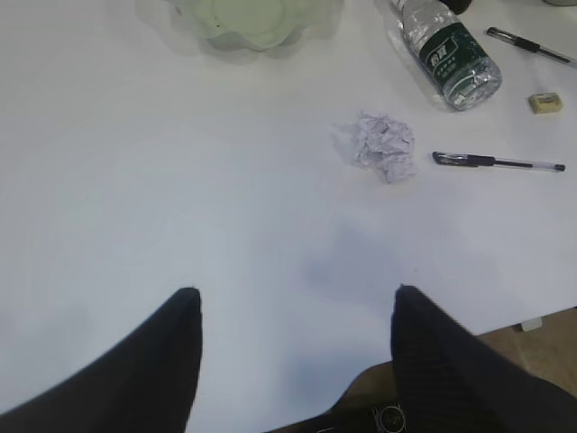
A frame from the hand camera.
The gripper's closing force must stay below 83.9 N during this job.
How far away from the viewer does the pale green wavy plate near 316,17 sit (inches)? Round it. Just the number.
22

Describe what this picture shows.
A white table holds a pale green wavy-edged dish, a clear bottle, two pens, a crumpled white scrap and a small yellowish block, with dark gripper fingers at the bottom edge.

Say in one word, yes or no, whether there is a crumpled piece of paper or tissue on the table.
Yes

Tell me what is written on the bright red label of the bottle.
The label is dark green, not red.

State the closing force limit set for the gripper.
The gripper's closing force must stay below 83.9 N.

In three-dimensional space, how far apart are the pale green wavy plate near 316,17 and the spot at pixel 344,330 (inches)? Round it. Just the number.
15

